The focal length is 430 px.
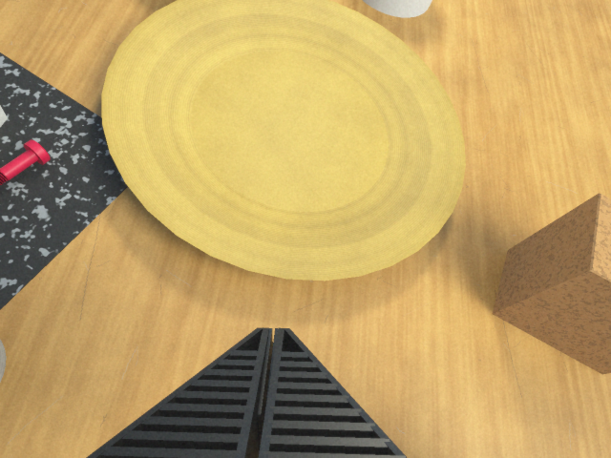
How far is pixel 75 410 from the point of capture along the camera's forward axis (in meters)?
0.21

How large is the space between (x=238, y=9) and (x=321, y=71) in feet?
0.27

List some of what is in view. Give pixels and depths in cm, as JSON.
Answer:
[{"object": "plate", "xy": [284, 135], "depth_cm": 31.5}, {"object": "bolt", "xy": [24, 160], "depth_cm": 25.3}, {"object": "box", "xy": [564, 284], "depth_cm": 23.7}]

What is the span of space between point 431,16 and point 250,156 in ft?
0.88

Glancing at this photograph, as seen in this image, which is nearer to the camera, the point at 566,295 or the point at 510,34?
the point at 566,295

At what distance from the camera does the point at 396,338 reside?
0.27 metres

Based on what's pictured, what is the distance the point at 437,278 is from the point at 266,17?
0.816ft

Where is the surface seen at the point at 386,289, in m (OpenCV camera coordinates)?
(0.053, 0.040, 0.283)

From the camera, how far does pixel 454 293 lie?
11.58 inches

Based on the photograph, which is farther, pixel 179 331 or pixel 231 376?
pixel 179 331

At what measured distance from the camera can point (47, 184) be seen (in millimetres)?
261

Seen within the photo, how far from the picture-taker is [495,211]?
1.101 ft

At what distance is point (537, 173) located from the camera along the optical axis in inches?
14.39

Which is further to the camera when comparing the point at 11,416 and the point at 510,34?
the point at 510,34

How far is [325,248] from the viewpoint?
0.27 metres

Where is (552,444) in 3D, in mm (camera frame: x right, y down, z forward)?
(151, 132, 262)

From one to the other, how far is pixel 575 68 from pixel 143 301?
18.71 inches

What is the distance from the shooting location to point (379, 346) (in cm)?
26.5
